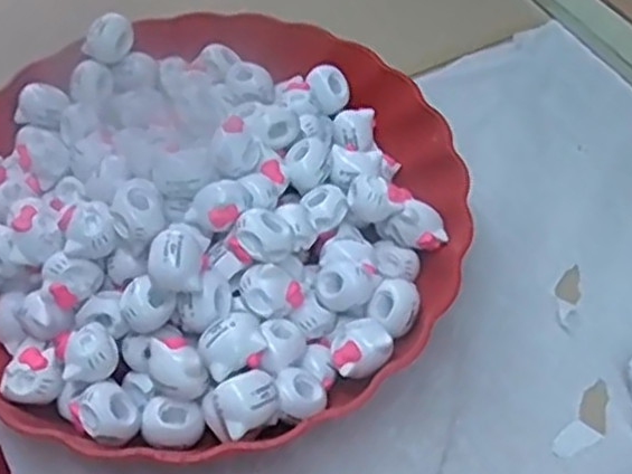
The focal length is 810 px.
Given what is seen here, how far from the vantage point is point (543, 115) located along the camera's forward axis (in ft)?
1.484

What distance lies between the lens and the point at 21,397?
315mm

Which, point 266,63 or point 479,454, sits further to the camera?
point 266,63

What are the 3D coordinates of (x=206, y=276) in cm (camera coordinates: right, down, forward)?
(-4.4, 1.6, 32.2)

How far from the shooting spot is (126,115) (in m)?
0.409

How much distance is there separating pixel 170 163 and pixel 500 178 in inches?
6.95

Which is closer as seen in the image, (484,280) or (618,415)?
(618,415)

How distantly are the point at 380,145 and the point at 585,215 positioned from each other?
0.360 ft

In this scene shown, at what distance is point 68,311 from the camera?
333 mm

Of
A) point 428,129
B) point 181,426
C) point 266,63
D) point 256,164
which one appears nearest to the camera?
point 181,426

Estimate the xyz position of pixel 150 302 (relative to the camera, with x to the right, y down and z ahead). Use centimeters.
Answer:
(-6.6, 2.6, 32.0)

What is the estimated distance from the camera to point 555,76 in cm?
46.7

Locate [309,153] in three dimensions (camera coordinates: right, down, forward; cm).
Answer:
(-0.3, -3.9, 37.5)

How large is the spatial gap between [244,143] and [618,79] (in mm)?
240

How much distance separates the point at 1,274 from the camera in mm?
346

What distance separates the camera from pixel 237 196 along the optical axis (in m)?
0.333

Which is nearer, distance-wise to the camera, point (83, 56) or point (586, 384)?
point (586, 384)

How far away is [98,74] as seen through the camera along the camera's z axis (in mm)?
416

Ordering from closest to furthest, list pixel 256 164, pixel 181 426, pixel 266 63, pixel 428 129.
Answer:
pixel 181 426 < pixel 256 164 < pixel 428 129 < pixel 266 63

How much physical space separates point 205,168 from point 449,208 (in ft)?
0.367

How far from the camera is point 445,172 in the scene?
37.7 cm

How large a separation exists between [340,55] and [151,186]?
5.19 inches

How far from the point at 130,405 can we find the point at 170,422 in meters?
0.018
